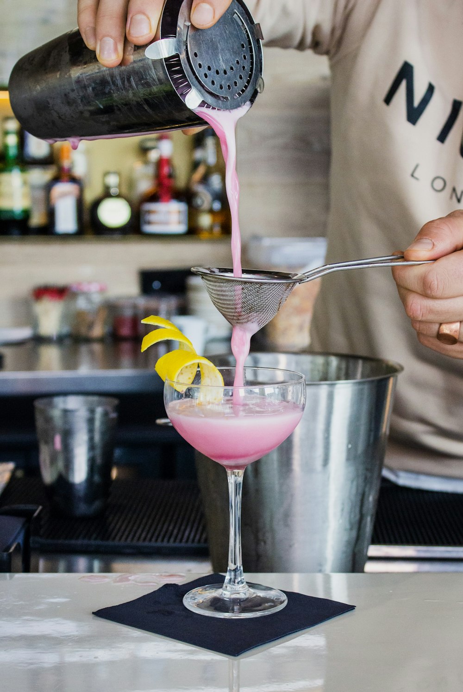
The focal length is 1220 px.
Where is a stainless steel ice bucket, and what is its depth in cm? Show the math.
Position in the image: (310, 471)
Edges: (260, 571), (369, 359)
Span in pixels = √((369 − 260)² + (571 − 359)²) = 238 px
Real span ≈ 18.1 cm
Distance from the camera = focal length × real span / span in pixels = 1220 × 18.1 / 238 = 92.8 cm
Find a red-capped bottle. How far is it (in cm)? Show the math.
Position in the image: (164, 199)
Edges: (163, 234), (165, 135)
Span in pixels = √((165 − 163)² + (234 − 135)²) = 99 px
Real span ≈ 17.7 cm
Distance from the camera = focal length × real span / span in pixels = 1220 × 17.7 / 99 = 218.1 cm
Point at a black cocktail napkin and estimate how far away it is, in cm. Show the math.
Position in the image: (216, 628)
Edges: (93, 614), (351, 609)
Span in pixels = √((351 − 93)² + (614 − 609)²) = 258 px
Real span ≈ 16.5 cm
Distance from the camera = focal length × real span / span in pixels = 1220 × 16.5 / 258 = 78.0 cm
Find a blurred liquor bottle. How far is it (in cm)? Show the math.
Position in the image: (209, 190)
Edges: (207, 129), (210, 237)
Span in pixels = √((210 − 207)² + (237 − 129)²) = 108 px
Real span ≈ 19.5 cm
Distance from the camera = focal length × real span / span in pixels = 1220 × 19.5 / 108 = 220.3 cm
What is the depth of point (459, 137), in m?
1.194
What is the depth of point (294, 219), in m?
2.116
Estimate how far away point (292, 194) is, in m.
2.101
